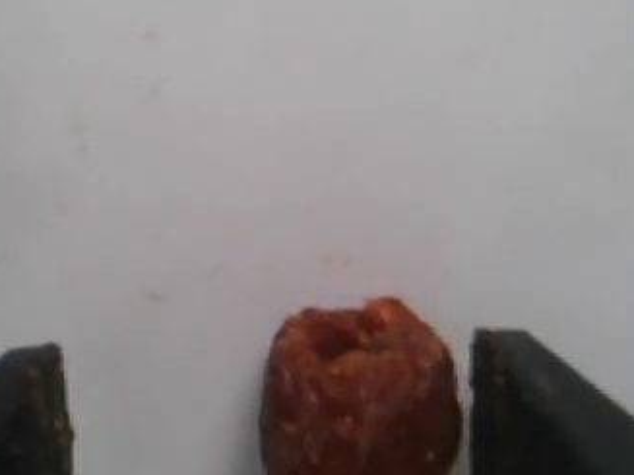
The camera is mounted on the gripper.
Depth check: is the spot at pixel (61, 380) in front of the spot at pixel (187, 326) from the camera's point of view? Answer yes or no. Yes
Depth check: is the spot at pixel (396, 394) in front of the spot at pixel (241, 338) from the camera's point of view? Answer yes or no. Yes
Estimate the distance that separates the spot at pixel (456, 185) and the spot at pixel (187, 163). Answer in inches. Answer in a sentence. The spot at pixel (187, 163) lies at a distance from the spot at pixel (456, 185) of about 1.4 inches.
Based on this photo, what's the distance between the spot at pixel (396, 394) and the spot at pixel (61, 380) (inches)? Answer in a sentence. Taking depth into account, the spot at pixel (396, 394) and the spot at pixel (61, 380) are 1.6 inches apart.
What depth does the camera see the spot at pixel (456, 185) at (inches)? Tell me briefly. The spot at pixel (456, 185) sits 5.1 inches from the camera.
